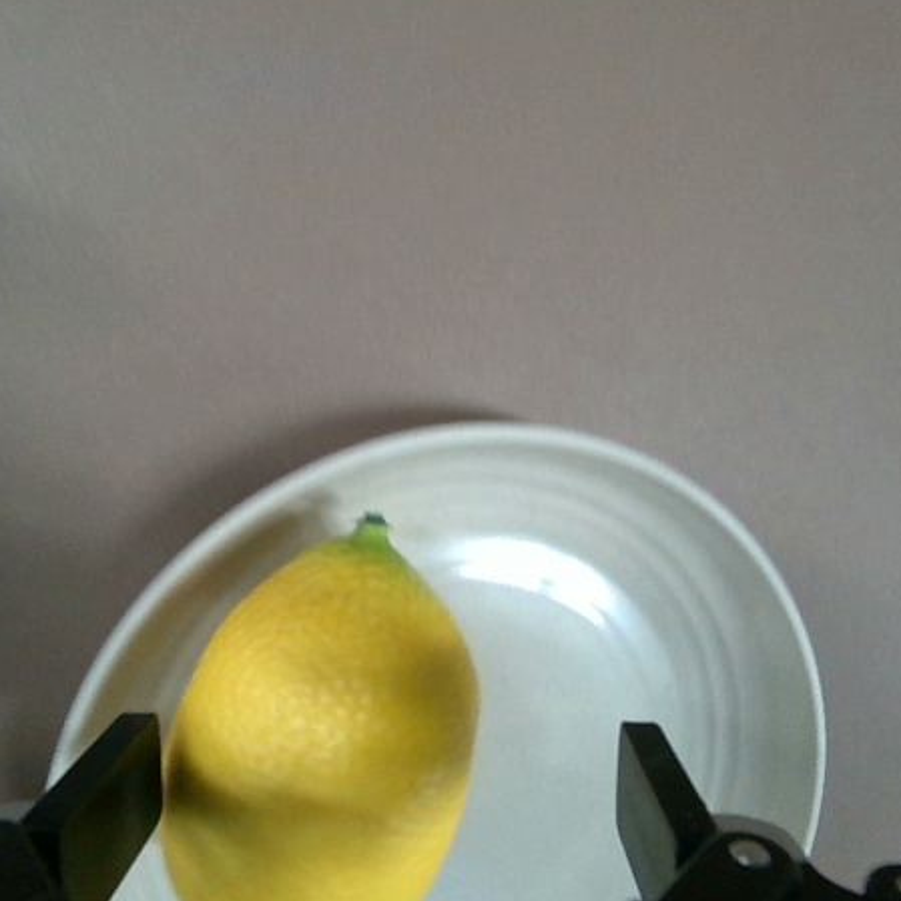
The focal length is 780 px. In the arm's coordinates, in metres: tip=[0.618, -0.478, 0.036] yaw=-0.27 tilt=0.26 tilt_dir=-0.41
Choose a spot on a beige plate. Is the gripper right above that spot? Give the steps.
Beige plate: at (635, 598)
Going straight down, the gripper lands at: (390, 758)
Offset right in the picture ≈ 0.070 m
Offset up in the picture ≈ 0.022 m
Picture right, in the arm's axes = (cos(yaw), sin(yaw)) = (cos(-0.27), sin(-0.27)) = (0.964, -0.267)
Picture up, in the arm's axes = (-sin(yaw), cos(yaw)) = (0.267, 0.964)
Move = offset right · picture right + offset up · picture up = 0.070 · (0.964, -0.267) + 0.022 · (0.267, 0.964) = (0.073, 0.003) m
New position = tip + move = (0.618, -0.478) + (0.073, 0.003) = (0.691, -0.475) m
Length of the move = √(0.073² + 0.003²) = 0.073 m
Lined up (within 0.02 m)? 0.073 ≥ 0.02, so no
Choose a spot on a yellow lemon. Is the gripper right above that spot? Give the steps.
Yellow lemon: at (324, 735)
Going straight down, the gripper lands at: (390, 758)
Offset right in the picture ≈ -0.016 m
Offset up in the picture ≈ 0.018 m
Picture right, in the arm's axes = (cos(yaw), sin(yaw)) = (cos(-0.27), sin(-0.27)) = (0.964, -0.267)
Picture up, in the arm's axes = (-sin(yaw), cos(yaw)) = (0.267, 0.964)
Move = offset right · picture right + offset up · picture up = -0.016 · (0.964, -0.267) + 0.018 · (0.267, 0.964) = (-0.011, 0.022) m
New position = tip + move = (0.618, -0.478) + (-0.011, 0.022) = (0.607, -0.456) m
Length of the move = √((-0.011)² + 0.022²) = 0.025 m
Lined up (within 0.02 m)? 0.025 ≥ 0.02, so no
